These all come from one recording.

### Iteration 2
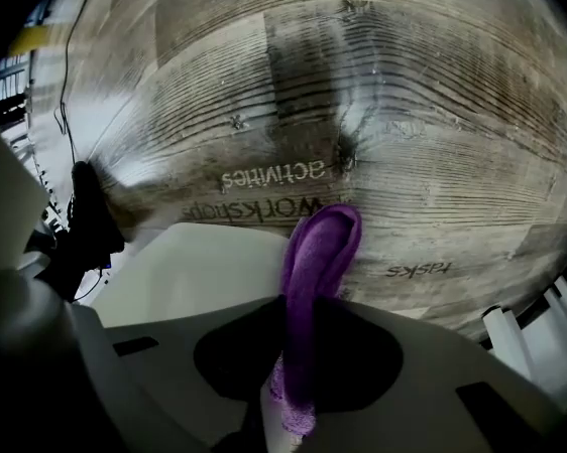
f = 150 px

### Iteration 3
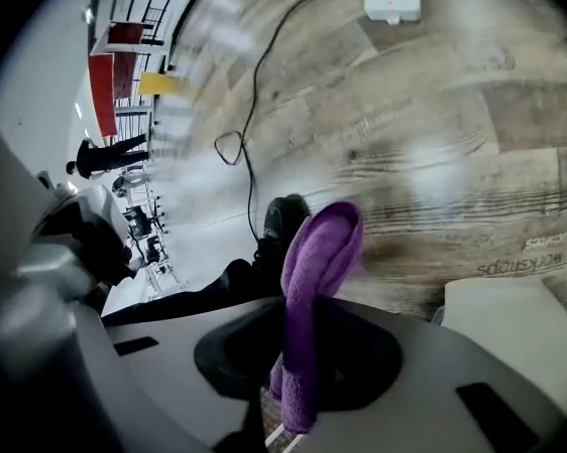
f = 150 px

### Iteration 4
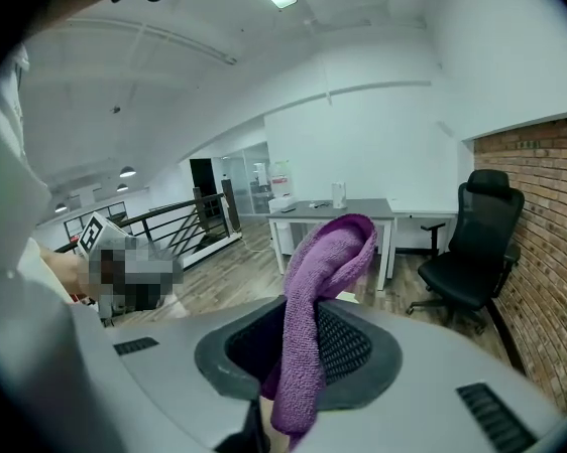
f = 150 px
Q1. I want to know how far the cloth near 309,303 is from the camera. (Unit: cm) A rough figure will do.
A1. 8 cm.

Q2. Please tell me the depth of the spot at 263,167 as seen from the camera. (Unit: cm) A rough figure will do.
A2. 359 cm.

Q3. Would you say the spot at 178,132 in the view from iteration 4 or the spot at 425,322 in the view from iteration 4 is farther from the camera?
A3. The spot at 178,132 in the view from iteration 4.

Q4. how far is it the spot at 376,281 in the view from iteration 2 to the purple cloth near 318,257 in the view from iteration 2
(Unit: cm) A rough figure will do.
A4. 16 cm.

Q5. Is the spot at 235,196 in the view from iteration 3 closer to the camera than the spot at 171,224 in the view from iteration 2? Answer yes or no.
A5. No.

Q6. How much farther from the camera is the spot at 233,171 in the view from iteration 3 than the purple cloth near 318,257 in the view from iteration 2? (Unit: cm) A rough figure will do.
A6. 39 cm.

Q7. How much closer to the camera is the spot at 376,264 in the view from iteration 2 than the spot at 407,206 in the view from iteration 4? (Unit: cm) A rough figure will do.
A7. 100 cm.

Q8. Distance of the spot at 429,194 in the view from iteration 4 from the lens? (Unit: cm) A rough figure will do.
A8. 124 cm.

